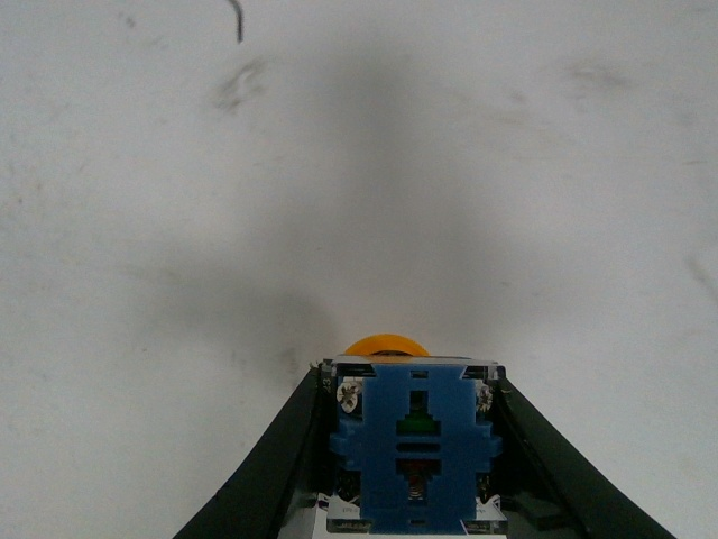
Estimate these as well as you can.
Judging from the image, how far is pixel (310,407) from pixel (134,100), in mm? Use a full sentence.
As the crow flies, pixel (310,407) to pixel (134,100) is 184 mm.
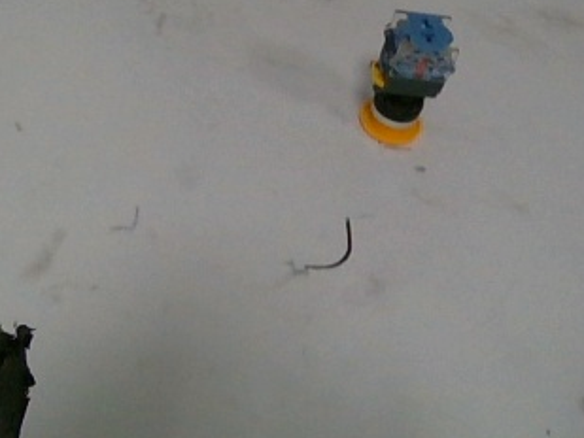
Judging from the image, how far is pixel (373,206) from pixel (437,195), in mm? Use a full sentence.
As the crow flies, pixel (373,206) to pixel (437,195) is 41 mm.
